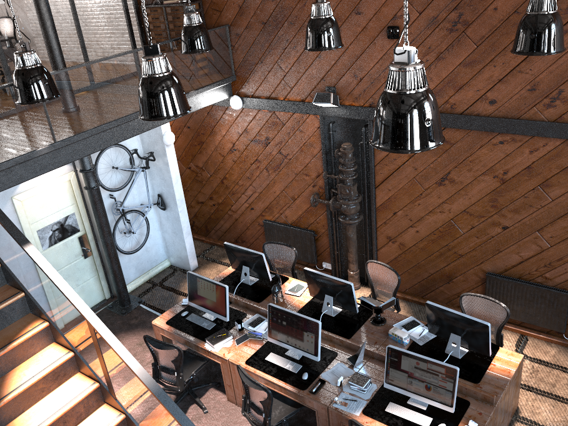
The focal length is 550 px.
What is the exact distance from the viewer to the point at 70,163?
8.13 m

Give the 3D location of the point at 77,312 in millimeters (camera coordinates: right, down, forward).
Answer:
(-1635, 788, 4356)

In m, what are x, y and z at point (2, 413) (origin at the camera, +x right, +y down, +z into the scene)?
(-2.19, 1.56, 4.28)

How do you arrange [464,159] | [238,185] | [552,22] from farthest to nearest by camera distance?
[238,185]
[464,159]
[552,22]

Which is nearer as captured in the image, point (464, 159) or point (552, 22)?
point (552, 22)

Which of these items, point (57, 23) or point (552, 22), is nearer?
point (552, 22)

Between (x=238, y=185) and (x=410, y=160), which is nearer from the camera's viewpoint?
(x=410, y=160)

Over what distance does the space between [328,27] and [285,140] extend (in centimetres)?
261

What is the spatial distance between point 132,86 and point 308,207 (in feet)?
10.6

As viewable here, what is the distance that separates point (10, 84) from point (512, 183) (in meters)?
5.68

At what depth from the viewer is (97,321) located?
167 inches

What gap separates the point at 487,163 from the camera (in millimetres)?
6707

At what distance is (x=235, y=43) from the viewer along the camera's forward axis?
26.8 ft

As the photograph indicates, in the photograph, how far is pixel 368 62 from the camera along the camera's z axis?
7.06 meters

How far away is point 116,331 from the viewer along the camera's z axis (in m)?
8.27

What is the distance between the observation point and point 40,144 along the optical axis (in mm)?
6069

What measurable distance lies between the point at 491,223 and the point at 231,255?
3.45 meters

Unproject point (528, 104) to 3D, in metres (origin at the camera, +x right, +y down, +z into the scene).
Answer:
(2.69, -1.20, 6.15)

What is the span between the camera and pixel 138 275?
370 inches

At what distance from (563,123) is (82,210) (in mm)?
6597

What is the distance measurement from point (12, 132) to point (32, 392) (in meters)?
2.77

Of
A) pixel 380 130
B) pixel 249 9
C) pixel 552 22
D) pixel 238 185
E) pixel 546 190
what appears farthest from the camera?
pixel 238 185

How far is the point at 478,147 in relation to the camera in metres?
6.68
